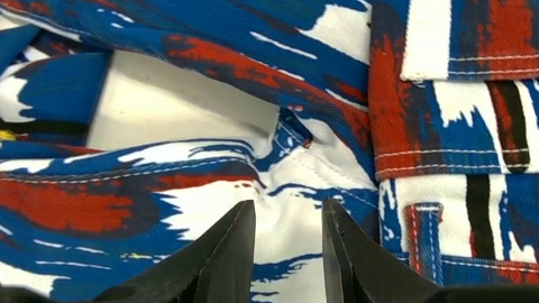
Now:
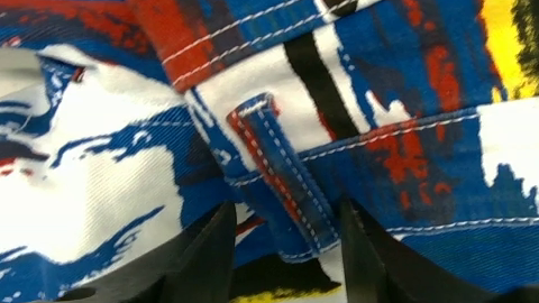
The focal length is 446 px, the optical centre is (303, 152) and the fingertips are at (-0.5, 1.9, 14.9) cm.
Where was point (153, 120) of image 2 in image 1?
[350, 191]
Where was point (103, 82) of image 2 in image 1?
[332, 154]
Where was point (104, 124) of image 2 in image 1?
[315, 181]
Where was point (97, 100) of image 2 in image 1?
[315, 164]
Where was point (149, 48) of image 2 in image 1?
[368, 145]
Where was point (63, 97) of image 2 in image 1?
[291, 153]
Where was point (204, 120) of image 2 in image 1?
[389, 203]
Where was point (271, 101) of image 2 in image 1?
[440, 210]
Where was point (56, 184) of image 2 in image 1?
[271, 207]
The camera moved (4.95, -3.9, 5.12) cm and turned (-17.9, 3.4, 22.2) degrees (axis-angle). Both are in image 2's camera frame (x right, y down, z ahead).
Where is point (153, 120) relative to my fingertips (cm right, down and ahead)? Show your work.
In image 1: (350, 191)
Lens distortion: small
Corrected for the turn = (350, 191) rotated by (17.9, -3.4, -22.2) degrees = (309, 37)
Shift in x = 309 - 153 = 156 px
Pixels from centre = 309 - 303 = 6 px
Depth = (focal length * move right - pixels from centre * move ahead) / shift = (446 * 4.95 - 6 * 5.12) / 156 = (2207.7 - 30.72) / 156 = 2176.98 / 156 = 14.0 cm
Right of the camera = (x - centre x) * depth / focal length = (153 - 303) * 14.0 / 446 = -4.7 cm
Down from the camera = (y - centre y) * depth / focal length = (120 - 152) * 14.0 / 446 = -1.0 cm
From the fingertips = (right, down, depth) - fingertips = (-4.7, -1.0, 14.0) - (-0.5, 1.9, 14.9) = (-4.2, -2.9, -0.9) cm
If I closed now, would that point be between the fingertips? no
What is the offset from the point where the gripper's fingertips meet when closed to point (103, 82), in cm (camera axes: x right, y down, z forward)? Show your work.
In image 1: (332, 154)
Lens distortion: small
Corrected for the turn = (332, 154) rotated by (17.9, -3.4, -22.2) degrees = (278, 7)
Shift in x = 278 - 103 = 175 px
Pixels from centre = 278 - 303 = -25 px
Depth = (focal length * move right - pixels from centre * move ahead) / shift = (446 * 4.95 - (-25) * 5.12) / 175 = (2207.7 - (-128)) / 175 = 2335.7 / 175 = 13.3 cm
Right of the camera = (x - centre x) * depth / focal length = (103 - 303) * 13.3 / 446 = -6.0 cm
Down from the camera = (y - centre y) * depth / focal length = (82 - 152) * 13.3 / 446 = -2.1 cm
From the fingertips = (right, down, depth) - fingertips = (-6.0, -2.1, 13.3) - (-0.5, 1.9, 14.9) = (-5.5, -4.0, -1.6) cm
If I closed now, would that point be between the fingertips? no
